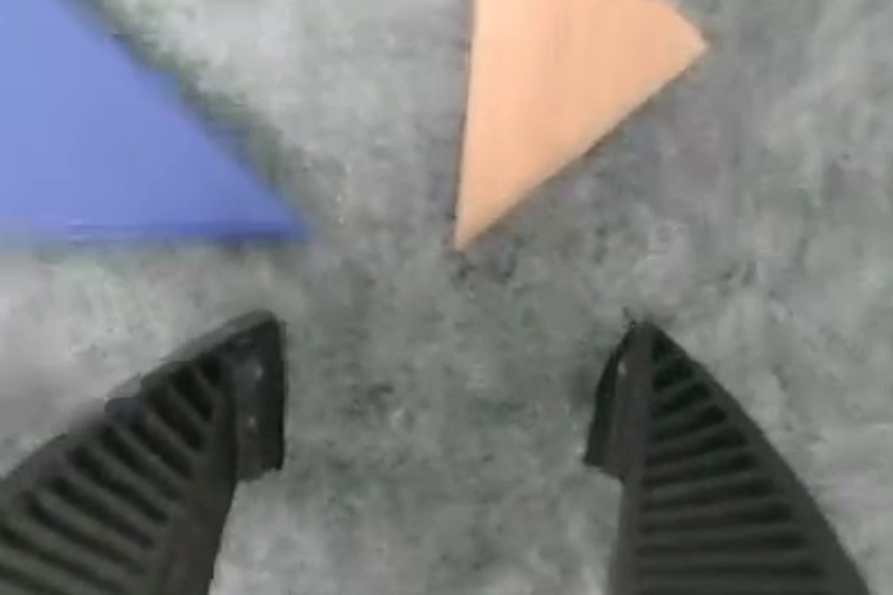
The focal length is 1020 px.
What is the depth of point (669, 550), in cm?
8.9
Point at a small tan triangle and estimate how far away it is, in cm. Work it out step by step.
Pixel: (564, 42)
Endpoints: (470, 42), (697, 60)
Apparent size = sqrt((697 - 470)^2 + (60 - 42)^2) = 228 px
Real size: about 2.4 cm
Distance = focal length * real size / apparent size = 1020 * 2.4 / 228 = 10.7 cm
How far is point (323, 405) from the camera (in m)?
0.121
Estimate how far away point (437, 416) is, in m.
0.122
